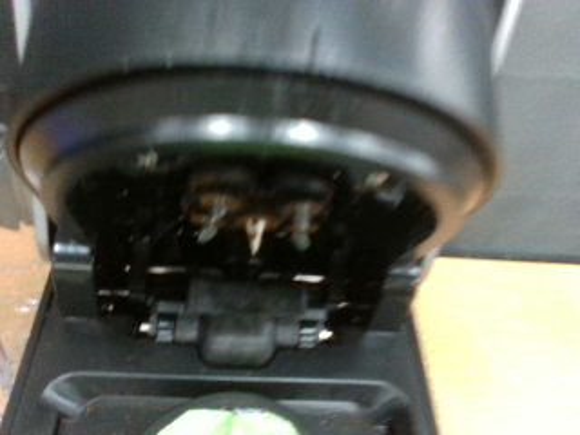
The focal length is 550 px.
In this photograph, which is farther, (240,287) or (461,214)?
(240,287)

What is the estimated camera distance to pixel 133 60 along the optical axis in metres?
0.083

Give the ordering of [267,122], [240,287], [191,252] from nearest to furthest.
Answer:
[267,122] → [240,287] → [191,252]

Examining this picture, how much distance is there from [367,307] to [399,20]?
112 millimetres

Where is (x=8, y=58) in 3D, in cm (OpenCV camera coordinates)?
(-10.0, -5.4, 19.2)

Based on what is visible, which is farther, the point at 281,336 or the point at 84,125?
the point at 281,336

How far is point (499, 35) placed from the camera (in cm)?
14.0

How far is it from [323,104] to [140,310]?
0.379 feet

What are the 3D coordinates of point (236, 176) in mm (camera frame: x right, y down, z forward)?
(-13, -8, 116)

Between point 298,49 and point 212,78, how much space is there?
13mm

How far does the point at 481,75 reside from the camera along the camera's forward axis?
4.07 inches

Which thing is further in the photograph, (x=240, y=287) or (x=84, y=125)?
(x=240, y=287)

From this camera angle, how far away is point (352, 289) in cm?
19.1

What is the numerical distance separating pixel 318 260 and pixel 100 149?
11.1cm

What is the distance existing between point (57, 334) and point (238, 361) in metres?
0.053

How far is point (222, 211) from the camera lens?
120 mm

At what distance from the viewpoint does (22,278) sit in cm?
28.7

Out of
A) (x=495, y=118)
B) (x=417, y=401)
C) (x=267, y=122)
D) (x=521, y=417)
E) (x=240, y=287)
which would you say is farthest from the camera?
(x=521, y=417)

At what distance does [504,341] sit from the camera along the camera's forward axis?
53.2cm

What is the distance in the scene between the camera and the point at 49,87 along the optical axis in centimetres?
9.2

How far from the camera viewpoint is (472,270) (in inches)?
23.27

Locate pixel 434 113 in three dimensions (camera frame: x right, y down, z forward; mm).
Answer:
(22, -17, 93)

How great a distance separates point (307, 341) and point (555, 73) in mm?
432
